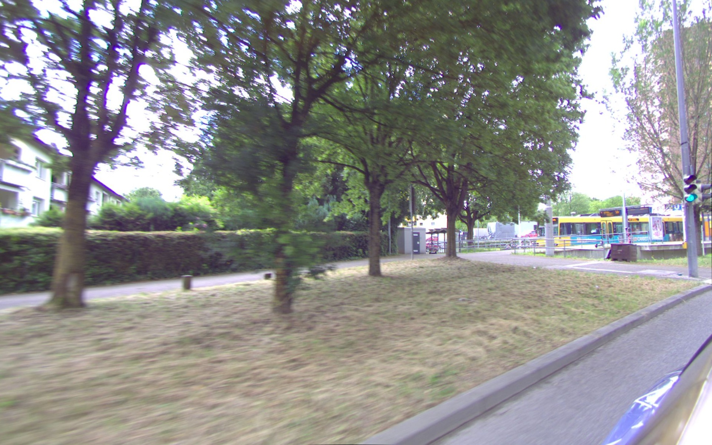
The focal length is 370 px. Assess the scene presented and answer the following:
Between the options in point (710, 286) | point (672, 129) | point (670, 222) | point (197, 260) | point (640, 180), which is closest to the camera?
point (710, 286)

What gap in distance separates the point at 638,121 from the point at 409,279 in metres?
15.7

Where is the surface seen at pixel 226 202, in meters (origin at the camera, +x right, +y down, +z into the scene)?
(-1.63, -0.20, 4.80)

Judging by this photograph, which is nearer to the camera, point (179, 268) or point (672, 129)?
point (179, 268)

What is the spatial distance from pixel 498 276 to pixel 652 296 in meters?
3.22

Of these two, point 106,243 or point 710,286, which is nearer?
point 710,286

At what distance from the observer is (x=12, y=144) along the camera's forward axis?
773cm

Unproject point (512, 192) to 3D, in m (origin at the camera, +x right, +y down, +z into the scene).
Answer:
(4.58, -0.71, 10.47)

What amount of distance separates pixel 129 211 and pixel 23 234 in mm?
3551

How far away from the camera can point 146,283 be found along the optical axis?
10849mm

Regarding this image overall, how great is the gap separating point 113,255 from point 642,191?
2307cm

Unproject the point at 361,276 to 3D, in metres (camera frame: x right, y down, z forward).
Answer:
(0.25, 1.46, 9.53)

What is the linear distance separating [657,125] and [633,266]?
25.8ft

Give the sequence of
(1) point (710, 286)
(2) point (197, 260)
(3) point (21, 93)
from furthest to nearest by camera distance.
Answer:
(2) point (197, 260) > (1) point (710, 286) > (3) point (21, 93)

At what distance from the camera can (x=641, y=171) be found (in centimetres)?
1765

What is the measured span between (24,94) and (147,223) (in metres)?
8.76

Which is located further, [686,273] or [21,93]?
[686,273]

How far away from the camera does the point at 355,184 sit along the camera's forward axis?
12770 millimetres

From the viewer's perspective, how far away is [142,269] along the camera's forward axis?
1192 centimetres

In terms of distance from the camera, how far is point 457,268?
447 inches

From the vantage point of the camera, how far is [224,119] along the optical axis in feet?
14.9

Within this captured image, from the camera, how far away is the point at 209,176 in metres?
4.55

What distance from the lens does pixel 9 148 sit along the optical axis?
25.3 ft
